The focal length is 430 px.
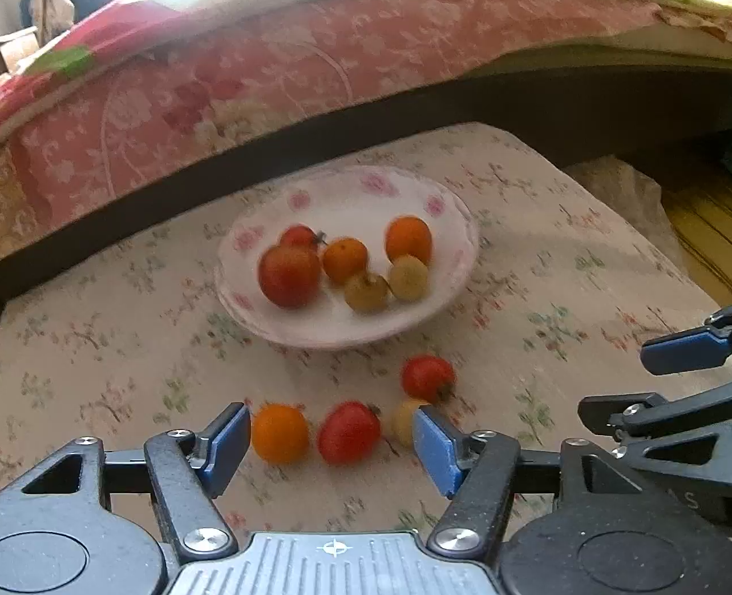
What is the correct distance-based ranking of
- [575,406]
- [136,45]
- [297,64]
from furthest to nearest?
[297,64] > [136,45] > [575,406]

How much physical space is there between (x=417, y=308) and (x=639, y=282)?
0.556ft

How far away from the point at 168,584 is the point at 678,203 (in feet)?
3.435

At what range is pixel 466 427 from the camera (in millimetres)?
221

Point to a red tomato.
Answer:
(347, 430)

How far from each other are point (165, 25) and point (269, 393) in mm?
322

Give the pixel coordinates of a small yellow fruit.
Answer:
[402,418]

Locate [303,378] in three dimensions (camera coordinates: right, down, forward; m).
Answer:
(-0.038, 0.050, 0.256)

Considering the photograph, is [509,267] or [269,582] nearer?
[269,582]

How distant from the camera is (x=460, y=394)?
23.6cm

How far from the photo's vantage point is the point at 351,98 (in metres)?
0.387

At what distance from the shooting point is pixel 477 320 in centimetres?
26.6

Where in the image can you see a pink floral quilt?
(232, 78)

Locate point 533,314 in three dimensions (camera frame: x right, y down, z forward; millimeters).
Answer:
(109, 10, 263)

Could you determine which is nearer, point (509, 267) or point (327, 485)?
point (327, 485)

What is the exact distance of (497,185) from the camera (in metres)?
0.362

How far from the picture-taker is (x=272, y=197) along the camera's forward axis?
1.114 feet

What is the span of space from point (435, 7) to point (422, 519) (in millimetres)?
451

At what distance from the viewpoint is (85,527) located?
4.9cm

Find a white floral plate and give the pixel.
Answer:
(383, 323)

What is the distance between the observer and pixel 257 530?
19.2cm
